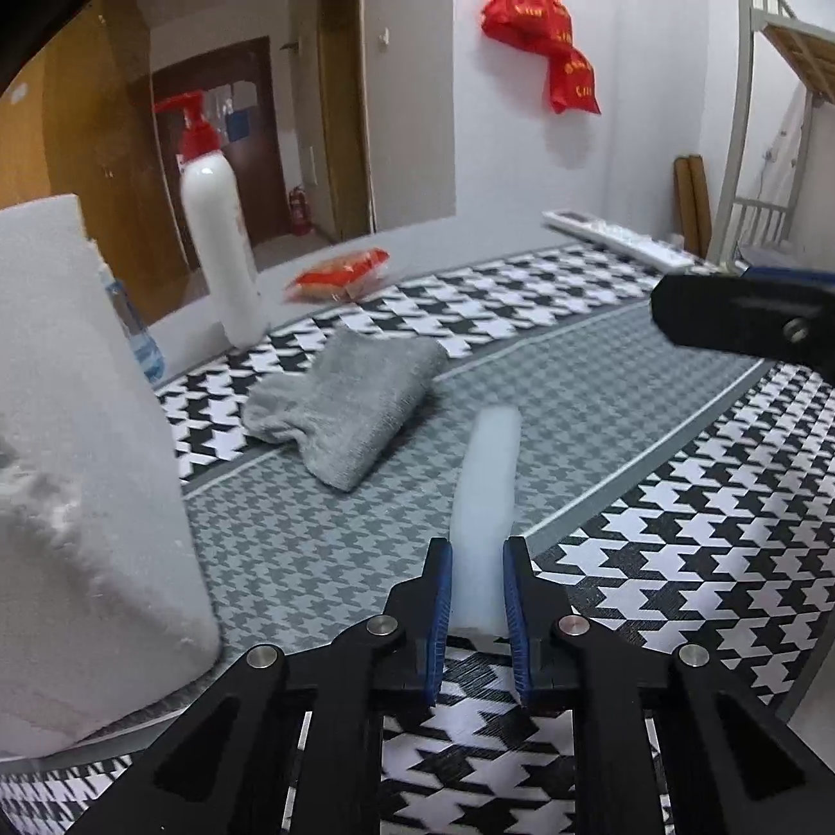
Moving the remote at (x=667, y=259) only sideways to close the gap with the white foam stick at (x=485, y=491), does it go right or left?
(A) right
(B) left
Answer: B
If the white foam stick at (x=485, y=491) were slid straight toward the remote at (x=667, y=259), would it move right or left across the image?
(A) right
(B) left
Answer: A
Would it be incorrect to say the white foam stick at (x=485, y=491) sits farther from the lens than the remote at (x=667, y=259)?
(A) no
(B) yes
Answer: B
